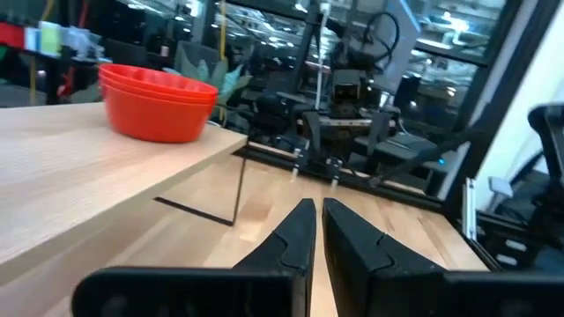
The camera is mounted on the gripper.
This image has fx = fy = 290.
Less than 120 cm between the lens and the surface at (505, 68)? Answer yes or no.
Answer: Yes.
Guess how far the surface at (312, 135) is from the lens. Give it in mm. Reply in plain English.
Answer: The camera is separated from the surface at (312, 135) by 479 mm.
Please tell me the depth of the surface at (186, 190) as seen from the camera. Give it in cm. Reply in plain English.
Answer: Seen from the camera, the surface at (186, 190) lies at a depth of 51.0 cm.
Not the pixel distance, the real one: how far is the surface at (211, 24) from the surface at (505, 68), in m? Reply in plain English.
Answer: The surface at (211, 24) and the surface at (505, 68) are 2.640 m apart.
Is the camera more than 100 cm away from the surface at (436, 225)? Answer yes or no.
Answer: No.
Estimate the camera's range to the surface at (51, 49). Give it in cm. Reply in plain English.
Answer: From where the picture was taken, the surface at (51, 49) is about 220.0 cm away.
